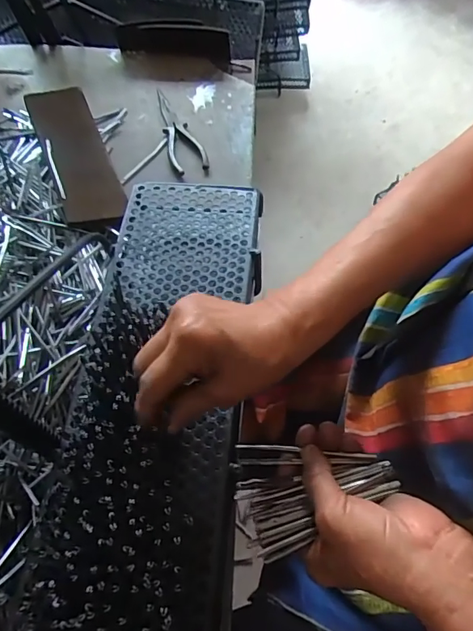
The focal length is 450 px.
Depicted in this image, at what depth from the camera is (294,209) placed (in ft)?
4.241

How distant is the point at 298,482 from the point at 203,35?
0.703 meters

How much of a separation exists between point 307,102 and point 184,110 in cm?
95.3

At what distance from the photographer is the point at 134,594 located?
0.928ft

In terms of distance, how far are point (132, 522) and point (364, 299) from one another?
0.221 m

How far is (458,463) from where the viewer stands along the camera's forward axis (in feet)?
0.949

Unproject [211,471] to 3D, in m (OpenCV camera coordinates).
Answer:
(-0.019, 0.123, 0.358)

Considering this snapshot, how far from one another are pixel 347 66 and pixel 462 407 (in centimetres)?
152.8

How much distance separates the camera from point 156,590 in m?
0.284

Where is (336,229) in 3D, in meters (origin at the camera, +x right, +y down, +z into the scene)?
(0.280, -0.240, 1.267)

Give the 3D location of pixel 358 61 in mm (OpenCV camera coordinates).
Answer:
(407, -852, 1517)

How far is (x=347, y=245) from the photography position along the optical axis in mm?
332

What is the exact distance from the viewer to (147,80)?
732 millimetres

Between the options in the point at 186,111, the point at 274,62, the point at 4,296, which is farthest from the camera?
the point at 274,62

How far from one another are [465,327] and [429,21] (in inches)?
72.22

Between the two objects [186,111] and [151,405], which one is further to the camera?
[186,111]

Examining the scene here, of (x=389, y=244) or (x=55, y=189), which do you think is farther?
(x=55, y=189)

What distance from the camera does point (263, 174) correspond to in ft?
4.417

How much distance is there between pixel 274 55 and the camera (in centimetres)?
138.0

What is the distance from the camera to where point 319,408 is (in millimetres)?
483

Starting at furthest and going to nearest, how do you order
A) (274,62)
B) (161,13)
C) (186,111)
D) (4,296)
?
(274,62) > (161,13) > (186,111) > (4,296)

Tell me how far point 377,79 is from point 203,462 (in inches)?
60.14

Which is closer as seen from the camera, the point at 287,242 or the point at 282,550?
the point at 282,550
